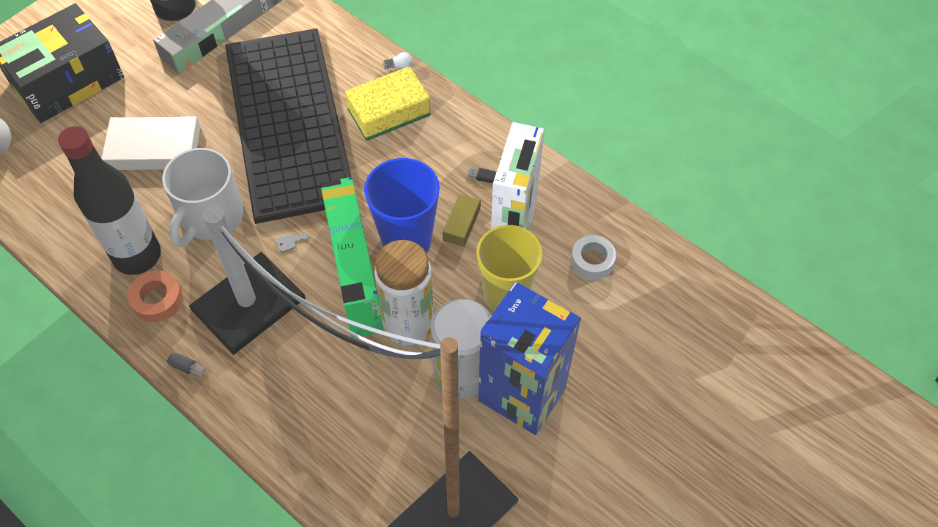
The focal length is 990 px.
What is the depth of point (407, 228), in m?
1.133
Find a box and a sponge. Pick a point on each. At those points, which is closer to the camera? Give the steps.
Box: at (517, 177), depth ≈ 108.7 cm
Sponge: at (388, 103), depth ≈ 129.7 cm
Comparison: 108.7 < 129.7
Answer: box
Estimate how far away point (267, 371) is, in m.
1.142
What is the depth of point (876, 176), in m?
2.066
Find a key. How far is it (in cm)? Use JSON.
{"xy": [289, 241], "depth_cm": 122.9}
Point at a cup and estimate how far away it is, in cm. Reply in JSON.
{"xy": [507, 261], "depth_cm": 117.5}
